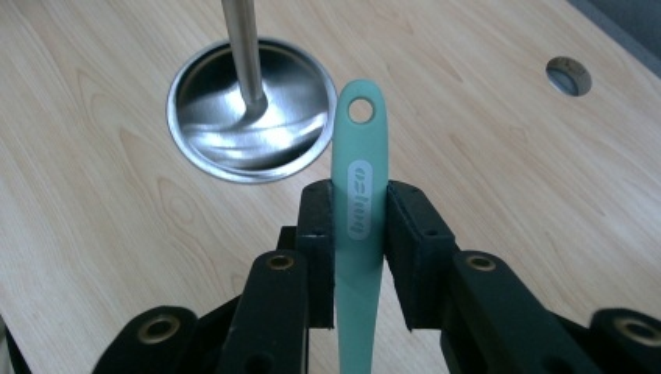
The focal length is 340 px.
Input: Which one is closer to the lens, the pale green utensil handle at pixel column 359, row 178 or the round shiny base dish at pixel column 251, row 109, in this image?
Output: the pale green utensil handle
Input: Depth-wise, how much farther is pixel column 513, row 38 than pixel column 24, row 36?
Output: roughly 6.3 cm
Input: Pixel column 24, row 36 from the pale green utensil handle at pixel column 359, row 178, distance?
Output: roughly 36.6 cm
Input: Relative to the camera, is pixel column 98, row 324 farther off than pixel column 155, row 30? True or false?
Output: false
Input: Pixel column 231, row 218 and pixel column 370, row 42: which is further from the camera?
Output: pixel column 370, row 42
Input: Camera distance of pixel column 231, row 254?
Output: roughly 25.5 cm
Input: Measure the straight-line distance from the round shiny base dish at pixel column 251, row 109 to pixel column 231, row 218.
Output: roughly 9.7 cm
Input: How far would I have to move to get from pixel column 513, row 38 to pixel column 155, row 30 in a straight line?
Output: roughly 36.2 cm
